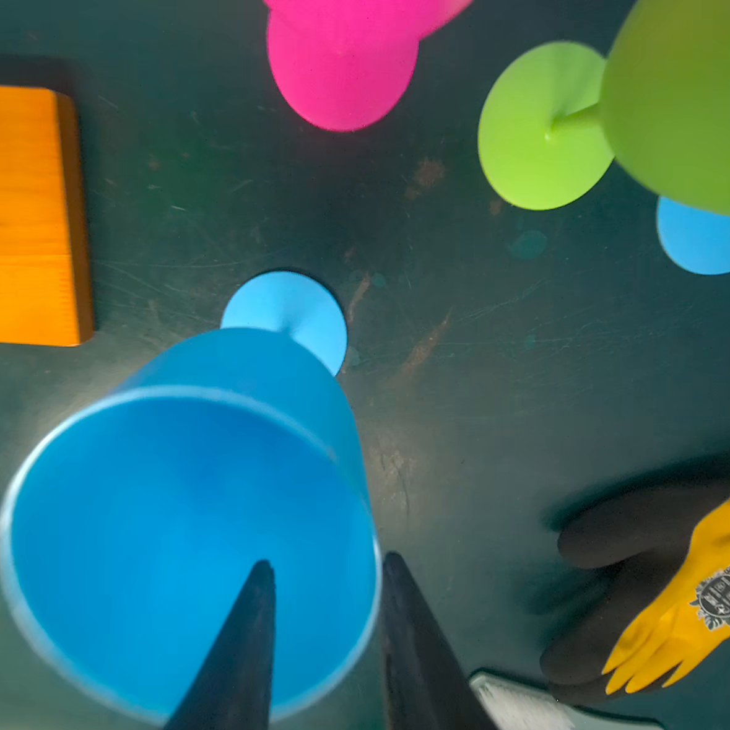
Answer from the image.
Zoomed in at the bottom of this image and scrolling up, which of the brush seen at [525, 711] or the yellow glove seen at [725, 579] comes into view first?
the brush
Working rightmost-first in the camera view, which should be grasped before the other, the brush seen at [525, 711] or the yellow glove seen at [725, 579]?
the yellow glove
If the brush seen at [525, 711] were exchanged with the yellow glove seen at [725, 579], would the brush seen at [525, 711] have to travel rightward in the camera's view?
yes
